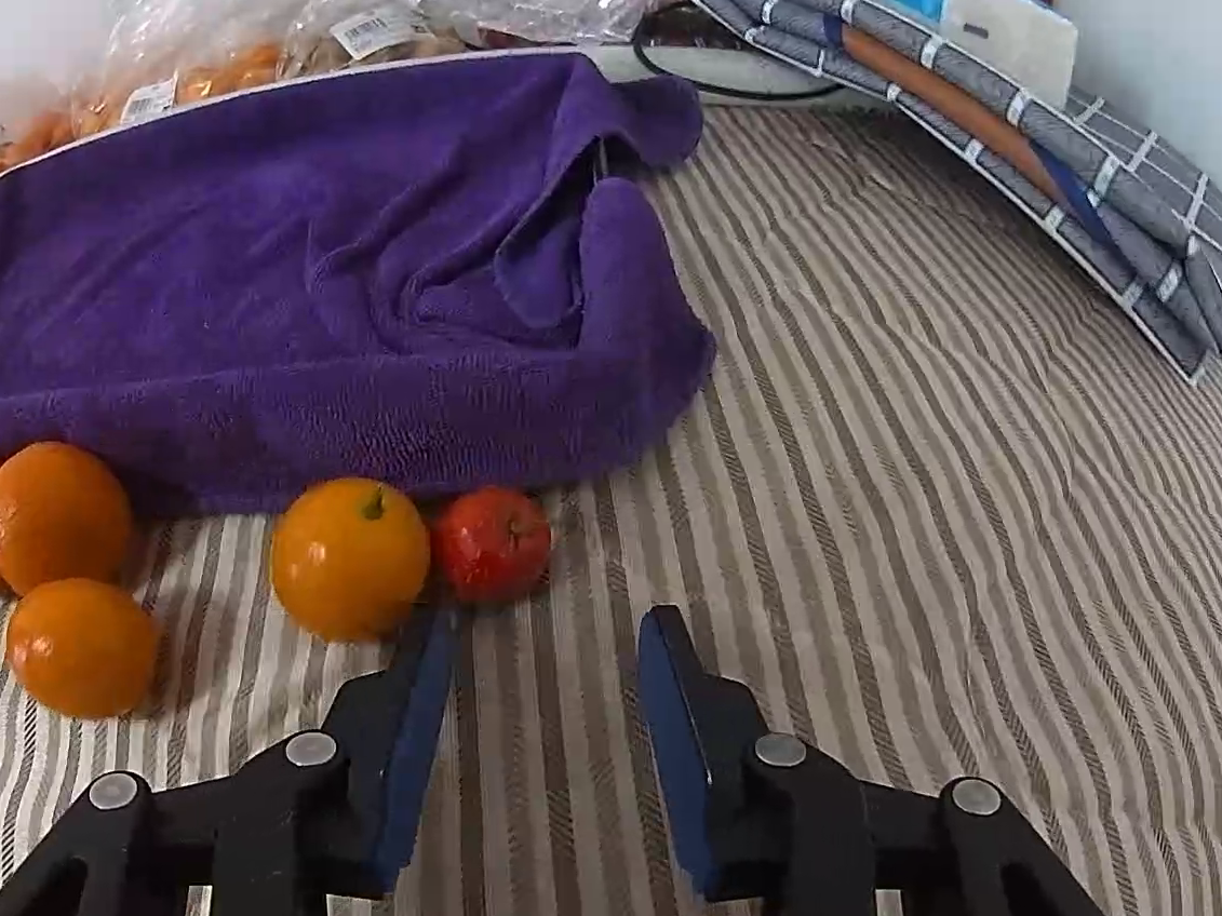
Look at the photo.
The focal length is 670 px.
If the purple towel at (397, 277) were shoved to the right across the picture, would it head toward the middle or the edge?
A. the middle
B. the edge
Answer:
A
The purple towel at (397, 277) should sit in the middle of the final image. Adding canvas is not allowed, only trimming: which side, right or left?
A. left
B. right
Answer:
B
